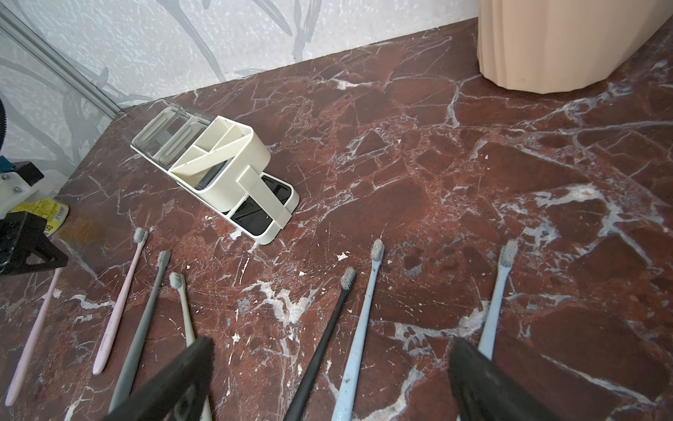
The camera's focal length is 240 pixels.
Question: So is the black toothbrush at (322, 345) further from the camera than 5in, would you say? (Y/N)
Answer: Y

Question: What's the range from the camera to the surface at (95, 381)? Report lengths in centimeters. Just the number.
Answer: 28.7

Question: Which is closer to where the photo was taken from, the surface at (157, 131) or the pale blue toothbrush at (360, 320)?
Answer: pale blue toothbrush at (360, 320)

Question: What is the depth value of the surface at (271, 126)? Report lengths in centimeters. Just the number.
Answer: 42.4

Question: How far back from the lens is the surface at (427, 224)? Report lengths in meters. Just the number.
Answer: 0.256

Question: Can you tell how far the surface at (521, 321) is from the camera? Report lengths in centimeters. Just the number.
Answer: 19.4

